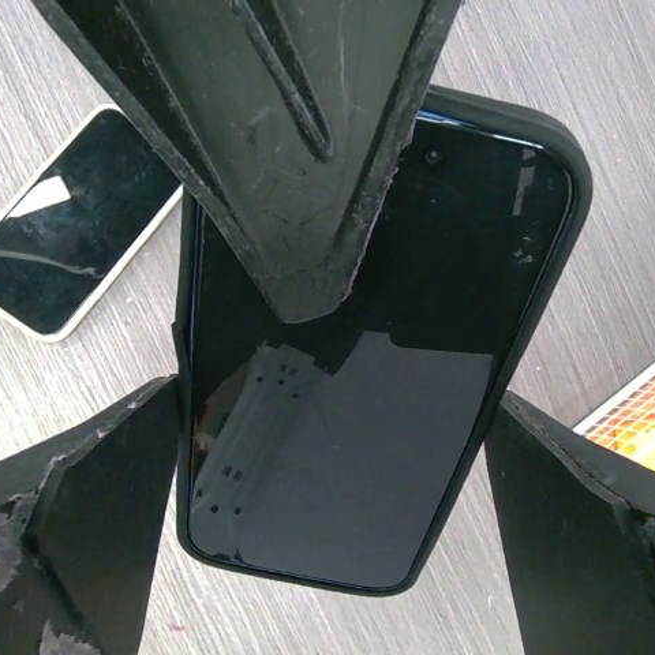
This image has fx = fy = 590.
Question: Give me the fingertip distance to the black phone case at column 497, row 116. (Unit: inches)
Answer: 3.0

